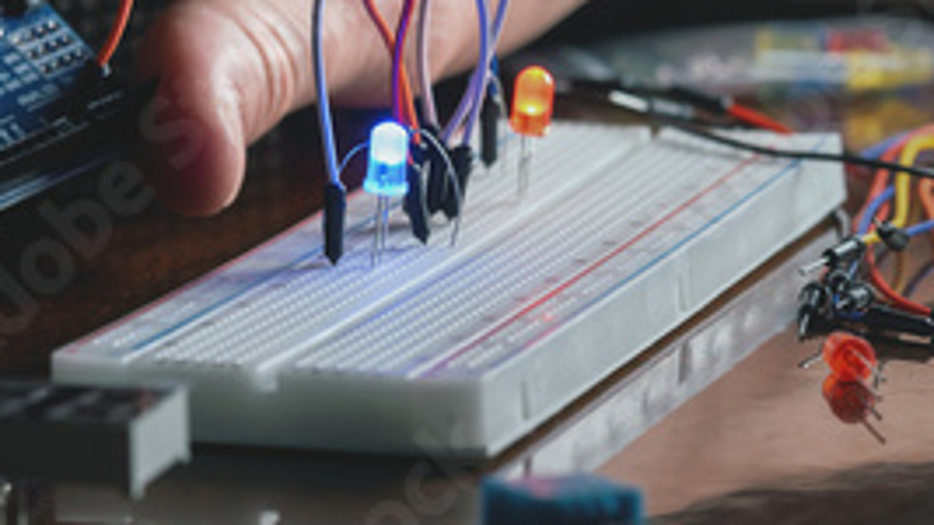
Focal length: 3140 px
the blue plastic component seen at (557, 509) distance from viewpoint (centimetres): 33.2
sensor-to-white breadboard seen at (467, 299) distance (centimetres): 38.7
